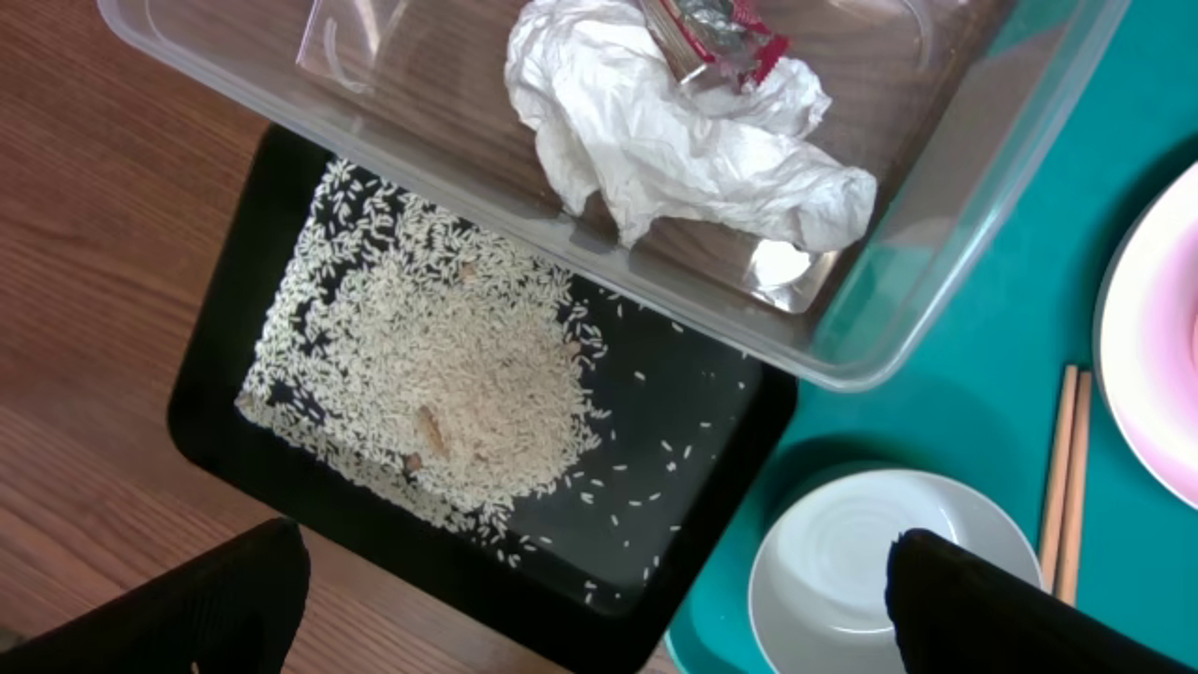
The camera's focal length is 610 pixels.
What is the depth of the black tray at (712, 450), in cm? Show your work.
Real size ≈ 27.9 cm
Edge pixels: (210, 288), (716, 541)
Size in the image = √((716 − 210)² + (541 − 288)²) = 566 px
Depth = focal length × real size ÷ size in the image = 610 × 27.9 ÷ 566 = 30.1 cm
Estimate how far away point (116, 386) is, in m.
0.356
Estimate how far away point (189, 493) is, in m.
0.360
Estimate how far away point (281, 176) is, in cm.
29.7
